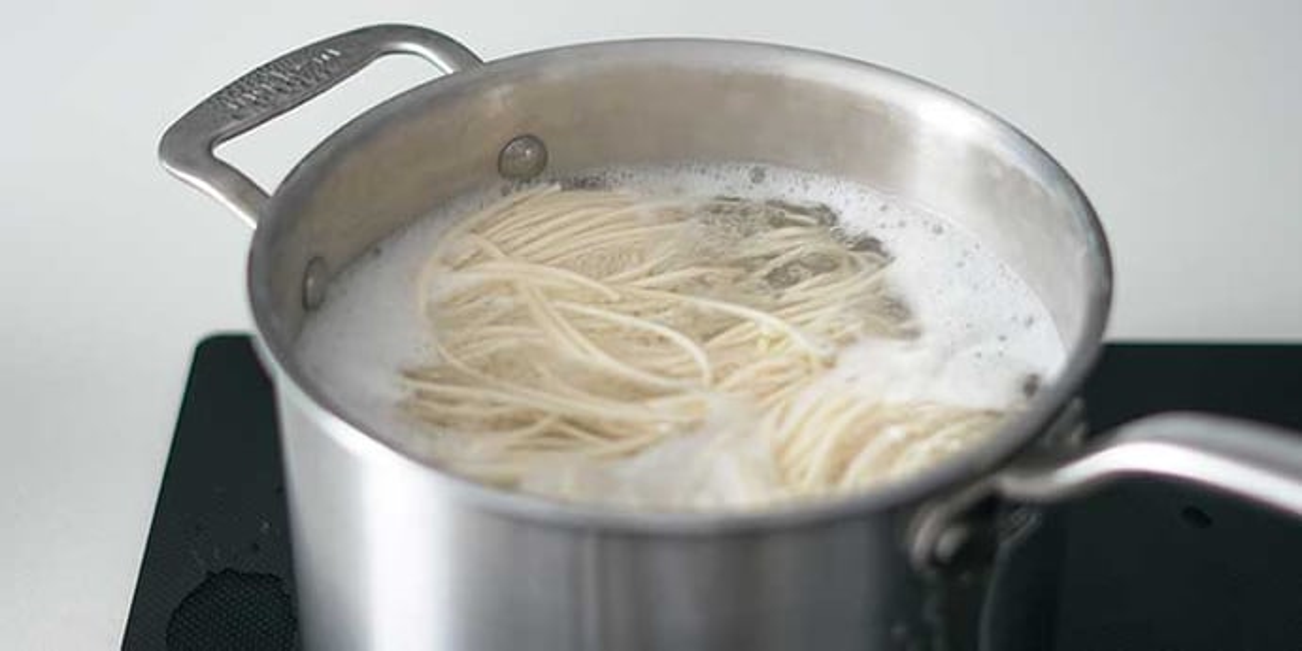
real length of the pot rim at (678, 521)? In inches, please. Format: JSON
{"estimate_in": 8}

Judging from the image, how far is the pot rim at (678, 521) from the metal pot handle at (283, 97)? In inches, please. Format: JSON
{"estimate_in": 9}

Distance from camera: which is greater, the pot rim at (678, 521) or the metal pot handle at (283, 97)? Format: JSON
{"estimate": "metal pot handle"}

